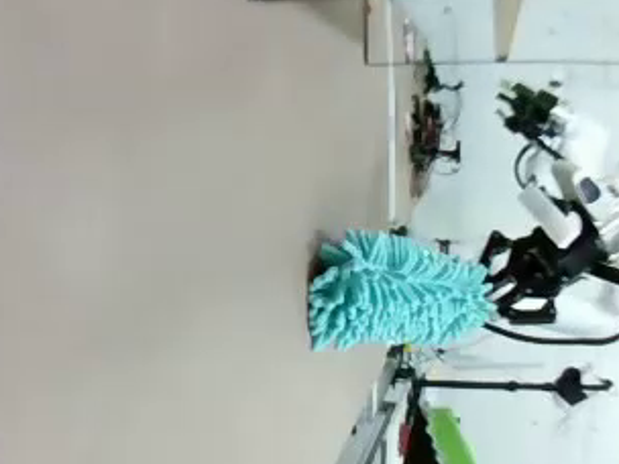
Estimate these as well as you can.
Q1. How far away does the spot at pixel x=444, y=15 sit from the point where this was shot?
A1. Around 328.7cm.

Q2. So how much further back is the spot at pixel x=613, y=450 than the spot at pixel x=267, y=401, then?
A2. The spot at pixel x=613, y=450 sits 299.5cm further back.

Q3. At what distance from the camera does the spot at pixel x=58, y=265 appear?
A3. 23.2cm, roughly.

Q4. Tell me how far into the scene the spot at pixel x=334, y=1 sits, measured from the camera.
A4. 65.3cm.

Q5. Next: the spot at pixel x=565, y=442 or the spot at pixel x=5, y=11, which is closer to the camera?
A5. The spot at pixel x=5, y=11, it seems.

Q6. Determine the distance from the spot at pixel x=267, y=401 to the spot at pixel x=5, y=11.
A6. They're about 32.9cm apart.

Q7. Estimate the real-world distance between the spot at pixel x=58, y=265 and the spot at pixel x=334, y=1.
A7. roughly 48.8cm

